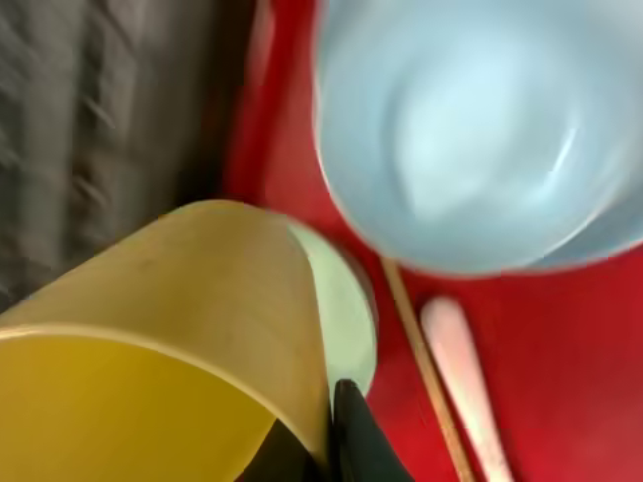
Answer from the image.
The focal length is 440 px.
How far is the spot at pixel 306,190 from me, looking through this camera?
23.8 cm.
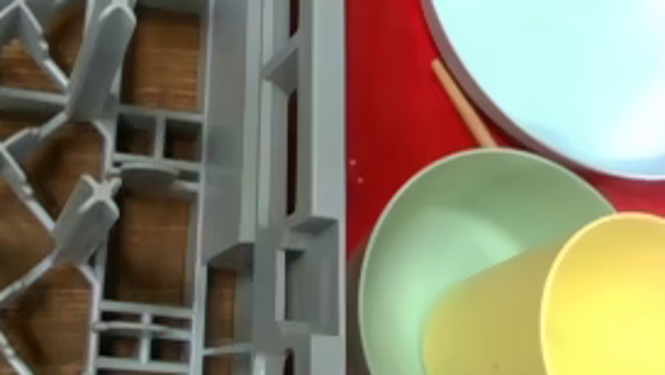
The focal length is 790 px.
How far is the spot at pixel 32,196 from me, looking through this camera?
25.1 cm.
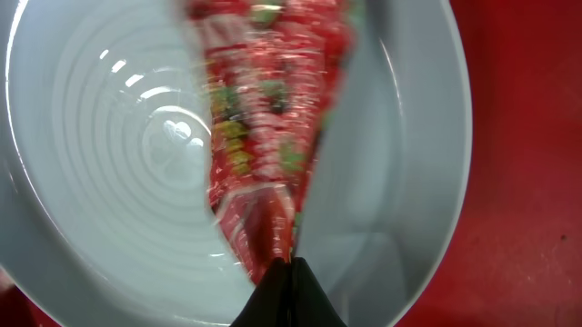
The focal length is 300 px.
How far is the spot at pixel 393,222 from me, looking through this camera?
10.2 cm.
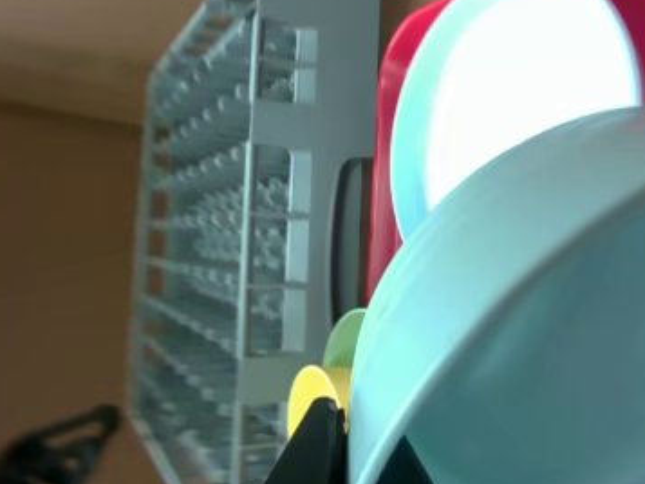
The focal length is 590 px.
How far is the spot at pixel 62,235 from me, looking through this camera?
96.3 cm.
